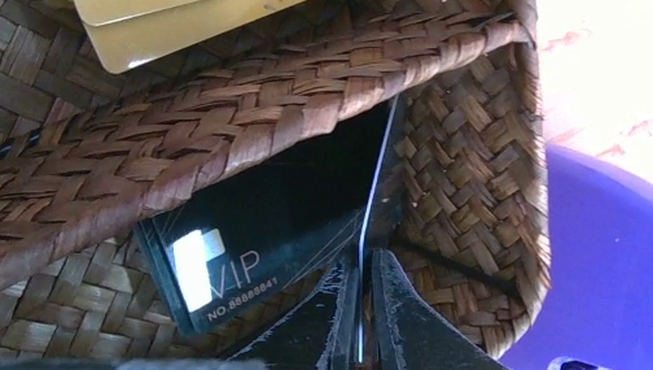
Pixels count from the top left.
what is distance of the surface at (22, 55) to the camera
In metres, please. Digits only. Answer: 0.15
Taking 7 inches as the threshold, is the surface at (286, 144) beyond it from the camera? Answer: no
